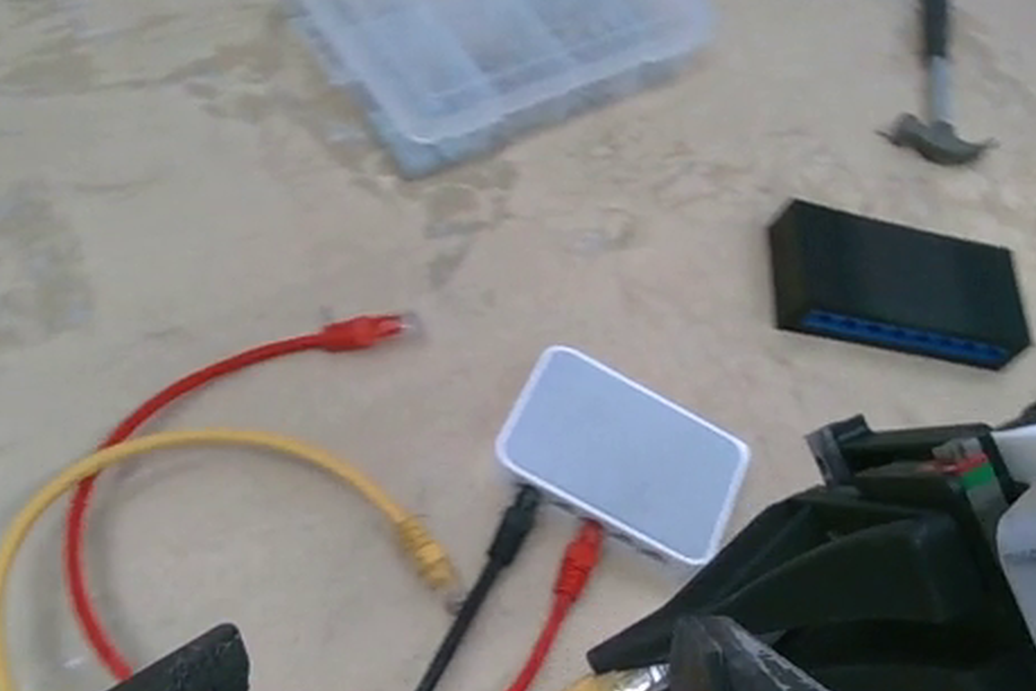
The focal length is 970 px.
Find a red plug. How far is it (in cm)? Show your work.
Location: (355, 333)
Edges: (318, 343), (412, 319)
Apparent size = √((412 - 318)² + (343 - 319)²) = 97 px
Physical size ≈ 4.3 cm
Depth = focal length × physical size / apparent size = 970 × 4.3 / 97 = 43.0 cm
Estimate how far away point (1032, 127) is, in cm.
64.0
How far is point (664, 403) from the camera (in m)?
0.439
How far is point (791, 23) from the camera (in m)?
0.614
